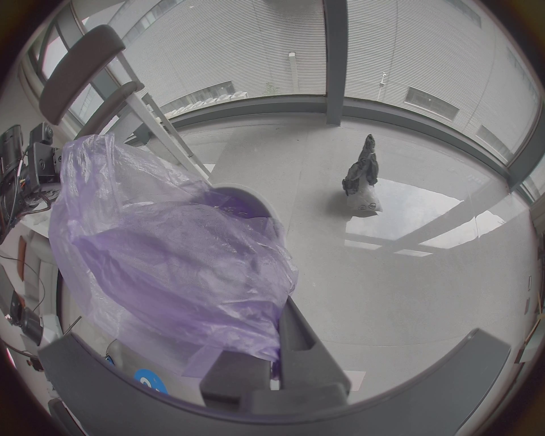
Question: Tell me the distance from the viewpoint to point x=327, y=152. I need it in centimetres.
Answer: 50.7 centimetres

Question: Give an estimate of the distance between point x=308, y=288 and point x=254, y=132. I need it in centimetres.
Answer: 68.3 centimetres

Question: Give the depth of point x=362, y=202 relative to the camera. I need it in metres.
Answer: 0.364 metres

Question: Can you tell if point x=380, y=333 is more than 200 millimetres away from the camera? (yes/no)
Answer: Yes

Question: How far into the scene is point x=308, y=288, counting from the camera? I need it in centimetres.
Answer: 36.0 centimetres

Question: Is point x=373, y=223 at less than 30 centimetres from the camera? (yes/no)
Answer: No

